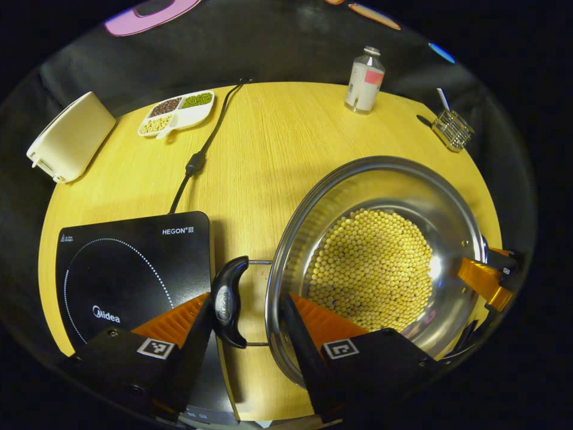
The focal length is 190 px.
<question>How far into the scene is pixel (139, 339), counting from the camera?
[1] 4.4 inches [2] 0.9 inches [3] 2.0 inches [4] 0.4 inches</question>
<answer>[3] 2.0 inches</answer>
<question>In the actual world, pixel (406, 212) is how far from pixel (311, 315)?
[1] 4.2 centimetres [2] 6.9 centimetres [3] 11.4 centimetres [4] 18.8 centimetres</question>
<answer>[4] 18.8 centimetres</answer>
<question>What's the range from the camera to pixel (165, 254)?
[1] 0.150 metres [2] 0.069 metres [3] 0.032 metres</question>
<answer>[1] 0.150 metres</answer>
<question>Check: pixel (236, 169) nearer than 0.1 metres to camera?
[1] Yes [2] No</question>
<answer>[2] No</answer>
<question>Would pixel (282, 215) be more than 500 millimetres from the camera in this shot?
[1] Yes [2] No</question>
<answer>[2] No</answer>
